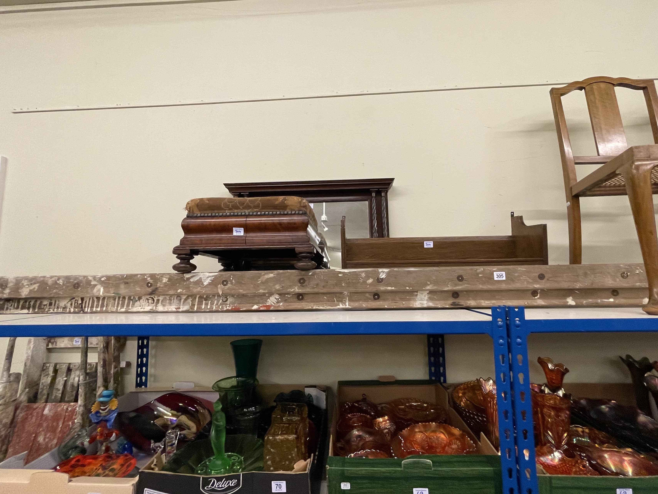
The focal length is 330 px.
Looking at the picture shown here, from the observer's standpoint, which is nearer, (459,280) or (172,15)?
(459,280)

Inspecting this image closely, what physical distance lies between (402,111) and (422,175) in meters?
0.33

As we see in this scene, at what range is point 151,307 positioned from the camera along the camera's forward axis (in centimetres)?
105

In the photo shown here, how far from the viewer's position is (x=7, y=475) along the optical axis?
0.81m

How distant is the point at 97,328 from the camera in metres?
0.81

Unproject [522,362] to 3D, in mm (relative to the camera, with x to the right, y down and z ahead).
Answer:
(419, 248, 700)

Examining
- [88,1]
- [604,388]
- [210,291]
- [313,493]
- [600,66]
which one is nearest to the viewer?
[313,493]

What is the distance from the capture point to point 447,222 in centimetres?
146

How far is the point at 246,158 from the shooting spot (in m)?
1.59

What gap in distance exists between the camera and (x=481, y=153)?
4.90ft

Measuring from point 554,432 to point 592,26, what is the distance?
1818mm

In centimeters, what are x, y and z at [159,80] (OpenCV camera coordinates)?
(-86, -85, 170)

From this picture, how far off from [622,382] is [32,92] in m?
3.06

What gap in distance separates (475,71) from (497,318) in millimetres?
1347

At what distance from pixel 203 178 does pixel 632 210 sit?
1.65m

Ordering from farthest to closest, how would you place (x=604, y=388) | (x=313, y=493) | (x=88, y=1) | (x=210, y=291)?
(x=88, y=1) > (x=604, y=388) > (x=210, y=291) > (x=313, y=493)

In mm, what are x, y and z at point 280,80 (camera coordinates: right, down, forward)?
(-238, -829, 1640)

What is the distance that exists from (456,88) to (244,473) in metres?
1.69

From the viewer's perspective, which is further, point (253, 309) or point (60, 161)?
point (60, 161)

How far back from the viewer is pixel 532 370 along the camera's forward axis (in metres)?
1.32

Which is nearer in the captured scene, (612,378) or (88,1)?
(612,378)

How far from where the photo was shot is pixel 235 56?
1688 mm

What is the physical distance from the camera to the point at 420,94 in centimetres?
156
